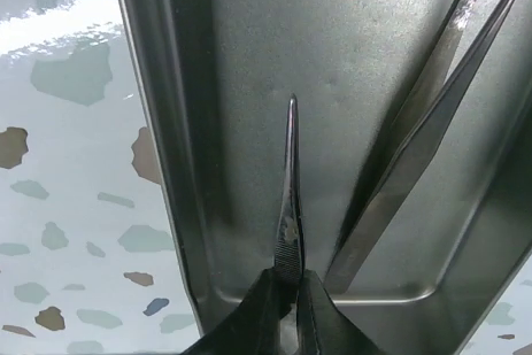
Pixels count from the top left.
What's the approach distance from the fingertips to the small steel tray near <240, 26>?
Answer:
12mm
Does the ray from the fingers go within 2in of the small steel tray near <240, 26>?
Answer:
no
